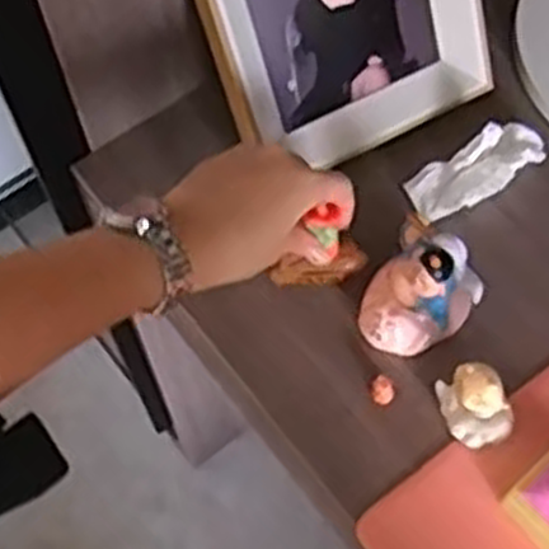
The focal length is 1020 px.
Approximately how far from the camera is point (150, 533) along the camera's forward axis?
4.436 feet

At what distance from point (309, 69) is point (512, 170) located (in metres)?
0.148

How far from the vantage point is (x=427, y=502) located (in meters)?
0.598

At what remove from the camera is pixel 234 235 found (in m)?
0.527

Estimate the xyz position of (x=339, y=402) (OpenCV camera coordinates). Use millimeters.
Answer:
(40, 79, 622)

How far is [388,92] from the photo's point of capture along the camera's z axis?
2.256 feet

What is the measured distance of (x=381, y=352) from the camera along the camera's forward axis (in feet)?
2.095

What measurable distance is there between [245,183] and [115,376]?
0.920m

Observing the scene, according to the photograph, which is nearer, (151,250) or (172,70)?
(151,250)

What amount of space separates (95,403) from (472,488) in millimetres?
894

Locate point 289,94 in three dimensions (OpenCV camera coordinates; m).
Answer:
(0.010, -0.117, 0.664)

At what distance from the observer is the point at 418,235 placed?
606mm

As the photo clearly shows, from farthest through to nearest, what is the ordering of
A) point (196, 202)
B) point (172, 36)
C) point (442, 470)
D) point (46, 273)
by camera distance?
point (172, 36) > point (442, 470) > point (196, 202) > point (46, 273)

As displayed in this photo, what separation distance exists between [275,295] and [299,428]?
8.9 cm

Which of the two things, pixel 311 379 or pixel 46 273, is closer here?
pixel 46 273

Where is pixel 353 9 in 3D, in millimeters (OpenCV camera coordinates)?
(51, -169, 655)

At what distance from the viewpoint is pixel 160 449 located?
1440 mm

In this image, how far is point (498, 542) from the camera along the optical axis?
0.587 metres

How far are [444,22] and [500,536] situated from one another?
0.337 metres

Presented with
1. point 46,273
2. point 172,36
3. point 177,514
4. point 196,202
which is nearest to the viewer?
point 46,273

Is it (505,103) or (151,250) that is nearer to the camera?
(151,250)

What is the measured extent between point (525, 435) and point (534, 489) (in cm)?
5.5

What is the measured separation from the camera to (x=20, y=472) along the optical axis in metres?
0.426
